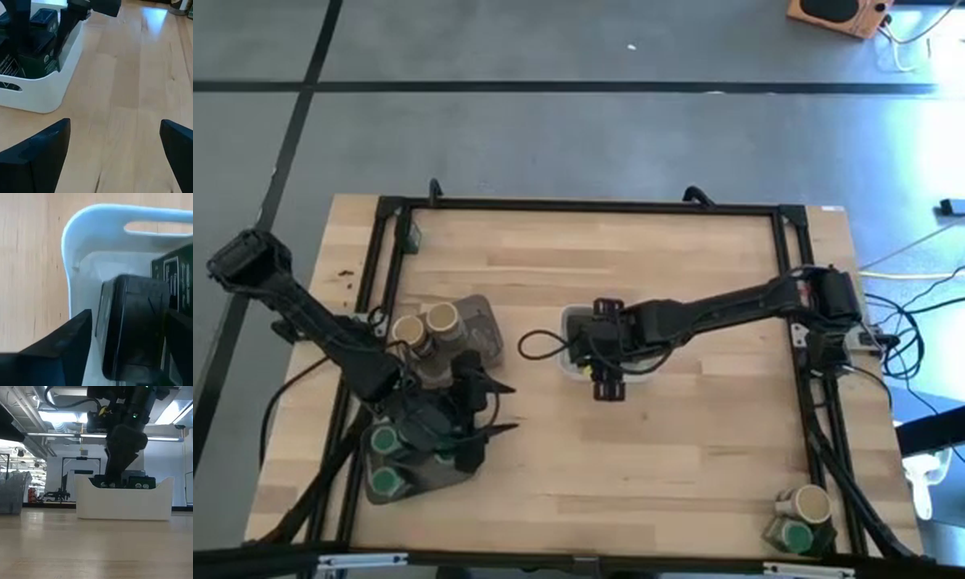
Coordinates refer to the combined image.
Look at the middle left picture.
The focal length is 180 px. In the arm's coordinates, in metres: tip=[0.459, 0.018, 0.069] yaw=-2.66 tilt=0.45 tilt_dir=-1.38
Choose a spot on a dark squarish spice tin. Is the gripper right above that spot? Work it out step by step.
Dark squarish spice tin: pixel (133, 321)
Where the gripper would land: (125, 319)
Error right in the picture ≈ 0.001 m
Error up in the picture ≈ 0.000 m
Picture right, in the arm's axes = (cos(yaw), sin(yaw)) = (cos(-2.66), sin(-2.66)) = (-0.886, -0.463)
Picture up, in the arm's axes = (-sin(yaw), cos(yaw)) = (0.463, -0.886)
Move = error right × picture right + error up × picture up = 0.001 × (-0.886, -0.463) + 0.000 × (0.463, -0.886) = (-0.001, 0.000) m
Target = tip + move = (0.459, 0.018) + (-0.001, 0.000) = (0.458, 0.018) m
Length of the move = √((-0.001)² + 0.000²) = 0.001 m
Lined up (within 0.02 m)? 0.001 < 0.02, so yes
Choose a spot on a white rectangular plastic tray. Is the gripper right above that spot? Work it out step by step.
White rectangular plastic tray: pixel (78, 230)
Where the gripper would land: (125, 319)
Error right in the picture ≈ -0.029 m
Error up in the picture ≈ 0.054 m
Picture right, in the arm's axes = (cos(yaw), sin(yaw)) = (cos(-2.66), sin(-2.66)) = (-0.886, -0.463)
Picture up, in the arm's axes = (-sin(yaw), cos(yaw)) = (0.463, -0.886)
Move = error right × picture right + error up × picture up = -0.029 × (-0.886, -0.463) + 0.054 × (0.463, -0.886) = (0.051, -0.034) m
Target = tip + move = (0.459, 0.018) + (0.051, -0.034) = (0.510, -0.016) m
Length of the move = √(0.051² + (-0.034)²) = 0.061 m
Lined up (within 0.02 m)? 0.061 ≥ 0.02, so no
